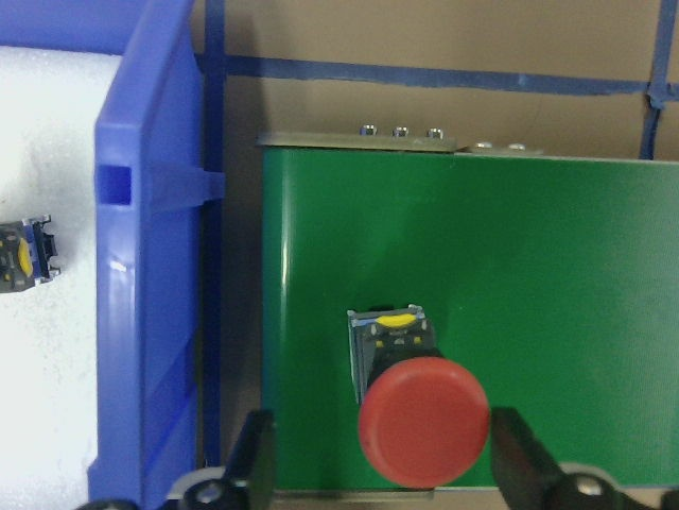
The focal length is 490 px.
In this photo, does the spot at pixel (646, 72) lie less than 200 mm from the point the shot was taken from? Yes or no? No.
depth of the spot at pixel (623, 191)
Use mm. 206 mm.
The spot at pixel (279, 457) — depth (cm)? 21.5 cm.
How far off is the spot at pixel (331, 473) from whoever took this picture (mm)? 217 mm.
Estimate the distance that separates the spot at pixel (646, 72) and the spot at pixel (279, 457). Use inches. 11.0 in.
